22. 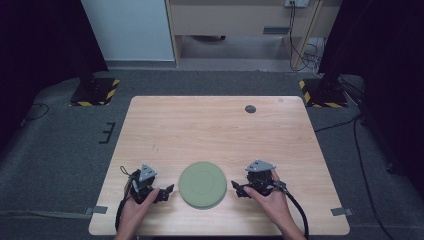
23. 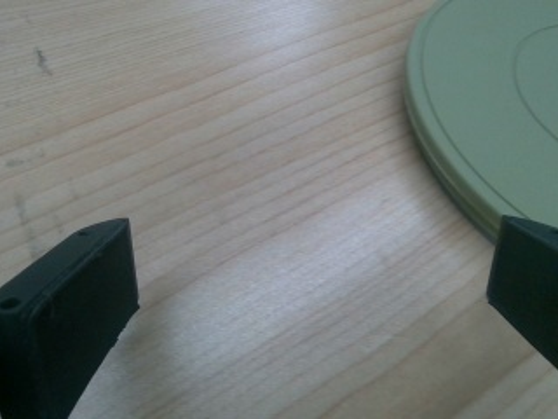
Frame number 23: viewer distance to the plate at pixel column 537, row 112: 135 mm
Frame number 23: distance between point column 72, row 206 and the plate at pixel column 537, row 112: 164 mm
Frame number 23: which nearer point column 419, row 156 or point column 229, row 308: Point column 229, row 308
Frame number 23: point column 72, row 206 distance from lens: 122 mm
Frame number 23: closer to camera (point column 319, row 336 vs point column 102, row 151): Point column 319, row 336
